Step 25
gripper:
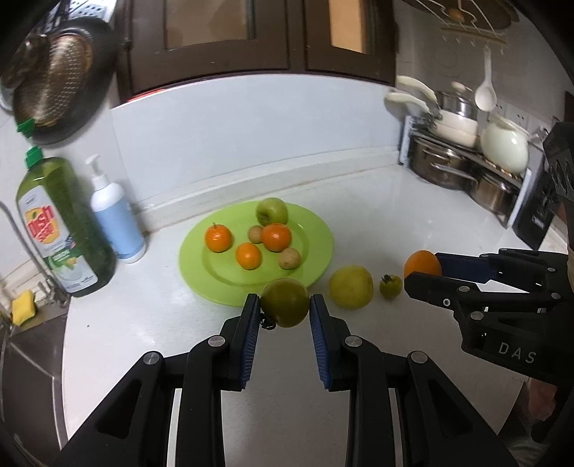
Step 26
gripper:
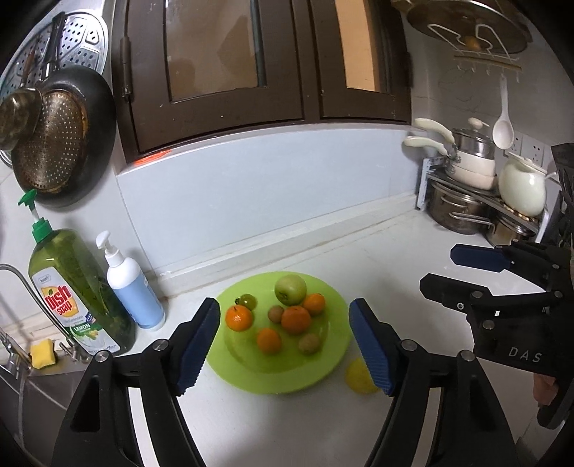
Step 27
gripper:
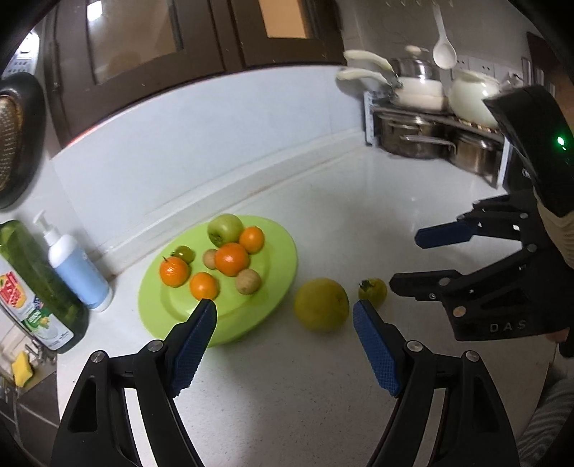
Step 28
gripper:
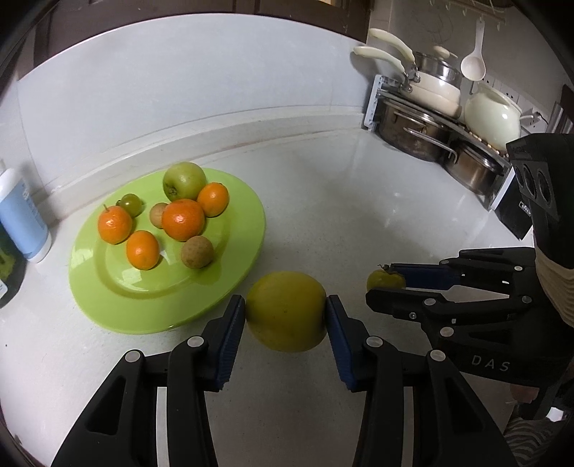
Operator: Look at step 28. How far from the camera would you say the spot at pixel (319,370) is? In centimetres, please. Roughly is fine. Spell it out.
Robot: fourteen centimetres
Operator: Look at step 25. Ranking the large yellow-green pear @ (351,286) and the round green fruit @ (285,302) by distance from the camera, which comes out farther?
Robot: the large yellow-green pear
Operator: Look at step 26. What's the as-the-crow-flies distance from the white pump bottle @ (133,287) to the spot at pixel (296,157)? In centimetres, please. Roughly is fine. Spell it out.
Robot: thirty-five centimetres
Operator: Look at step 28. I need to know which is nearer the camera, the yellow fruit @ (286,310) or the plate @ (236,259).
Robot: the yellow fruit
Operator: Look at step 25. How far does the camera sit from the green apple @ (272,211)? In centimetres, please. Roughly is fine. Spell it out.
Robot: thirty-three centimetres
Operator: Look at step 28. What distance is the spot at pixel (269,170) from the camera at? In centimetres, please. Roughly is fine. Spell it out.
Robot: thirty-one centimetres
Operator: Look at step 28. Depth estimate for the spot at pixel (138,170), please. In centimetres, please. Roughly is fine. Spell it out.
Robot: twenty-seven centimetres
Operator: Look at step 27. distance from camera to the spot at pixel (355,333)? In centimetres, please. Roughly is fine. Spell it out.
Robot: nineteen centimetres
